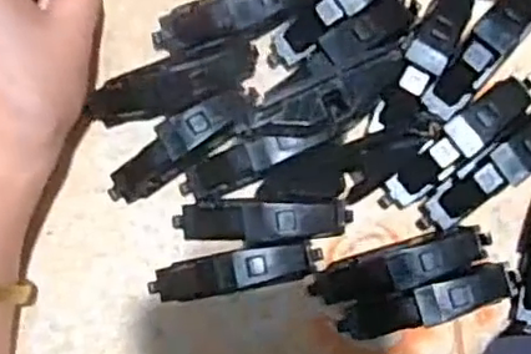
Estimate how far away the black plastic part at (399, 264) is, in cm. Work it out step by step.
Edges: (308, 291), (491, 240)
Real size ≈ 8.5 cm
Size in the image = √((491 − 308)² + (291 − 240)²) = 190 px
Focal length ≈ 740 px
Distance from the camera = focal length × real size / size in the image = 740 × 8.5 / 190 = 33.1 cm
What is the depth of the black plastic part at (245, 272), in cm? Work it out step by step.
Edges: (149, 288), (321, 254)
Real size ≈ 8.0 cm
Size in the image = √((321 − 149)² + (288 − 254)²) = 175 px
Distance from the camera = focal length × real size / size in the image = 740 × 8.0 / 175 = 33.8 cm
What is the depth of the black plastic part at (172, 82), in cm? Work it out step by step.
Edges: (89, 115), (258, 53)
Real size ≈ 8.3 cm
Size in the image = √((258 − 89)² + (115 − 53)²) = 180 px
Distance from the camera = focal length × real size / size in the image = 740 × 8.3 / 180 = 34.1 cm
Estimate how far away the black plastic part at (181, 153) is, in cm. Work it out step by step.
Edges: (109, 193), (249, 93)
Real size ≈ 7.9 cm
Size in the image = √((249 − 109)² + (193 − 93)²) = 172 px
Distance from the camera = focal length × real size / size in the image = 740 × 7.9 / 172 = 34.0 cm
